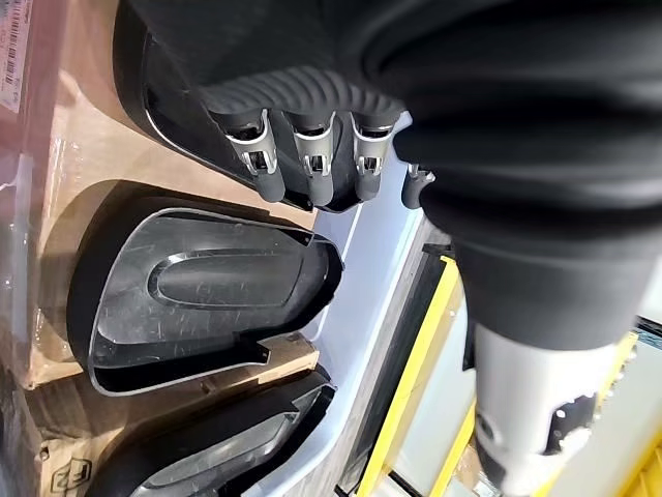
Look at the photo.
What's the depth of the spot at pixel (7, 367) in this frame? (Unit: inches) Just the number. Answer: 9.7
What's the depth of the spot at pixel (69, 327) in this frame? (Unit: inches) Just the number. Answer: 9.0
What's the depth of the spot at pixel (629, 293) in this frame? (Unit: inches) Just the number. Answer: 2.0
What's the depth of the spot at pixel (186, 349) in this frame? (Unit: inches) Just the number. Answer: 12.6
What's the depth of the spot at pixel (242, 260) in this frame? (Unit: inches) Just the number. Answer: 14.0
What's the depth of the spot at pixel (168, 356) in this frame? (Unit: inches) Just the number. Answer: 11.9
